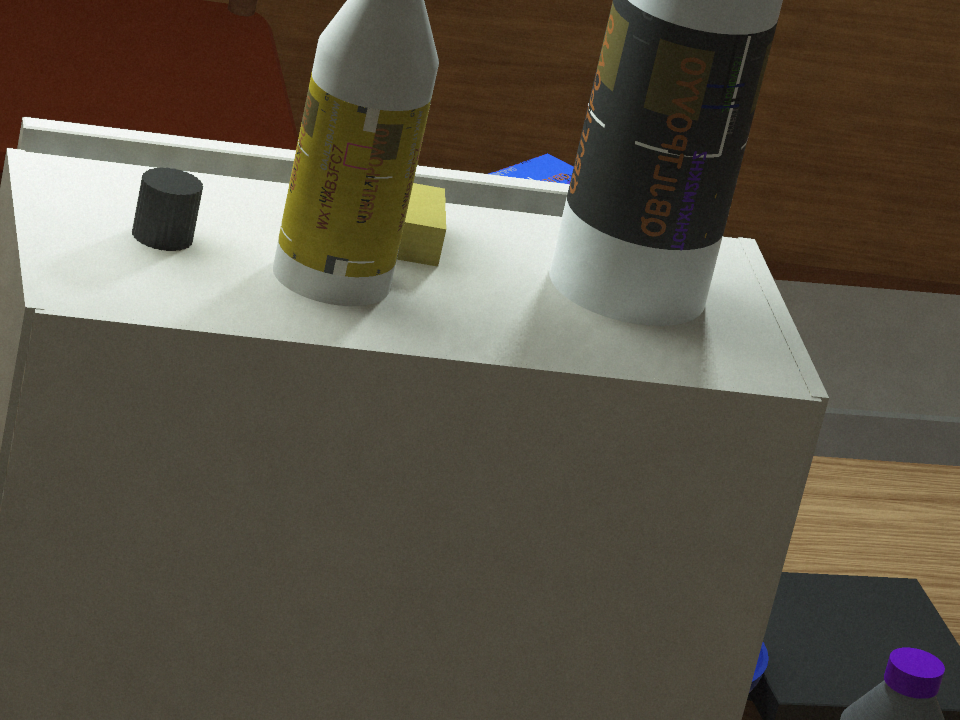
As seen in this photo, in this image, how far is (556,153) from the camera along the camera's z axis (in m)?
4.906

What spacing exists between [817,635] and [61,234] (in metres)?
0.714

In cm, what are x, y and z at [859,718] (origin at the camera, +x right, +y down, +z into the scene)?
(20.2, 19.1, 218.6)

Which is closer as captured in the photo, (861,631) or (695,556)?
(695,556)

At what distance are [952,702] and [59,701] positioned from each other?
0.684m

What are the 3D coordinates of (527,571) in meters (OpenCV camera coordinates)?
(0.022, 0.098, 1.912)

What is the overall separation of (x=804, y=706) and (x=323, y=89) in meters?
0.665

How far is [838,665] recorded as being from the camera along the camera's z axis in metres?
2.413

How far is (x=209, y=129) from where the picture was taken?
12.720ft

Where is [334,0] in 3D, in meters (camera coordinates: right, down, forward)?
(-0.169, -0.417, 4.772)

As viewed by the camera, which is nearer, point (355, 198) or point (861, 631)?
point (355, 198)

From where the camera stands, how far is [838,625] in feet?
8.057

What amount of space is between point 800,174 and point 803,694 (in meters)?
2.633

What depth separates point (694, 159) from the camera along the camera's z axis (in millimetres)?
1890

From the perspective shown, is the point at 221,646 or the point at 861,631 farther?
the point at 861,631

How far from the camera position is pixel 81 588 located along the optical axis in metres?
1.880

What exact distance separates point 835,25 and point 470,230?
116.04 inches

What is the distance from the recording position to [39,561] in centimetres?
187.0

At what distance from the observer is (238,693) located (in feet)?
6.298

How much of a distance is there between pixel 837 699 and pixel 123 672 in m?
0.603

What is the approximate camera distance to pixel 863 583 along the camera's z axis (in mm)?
2509
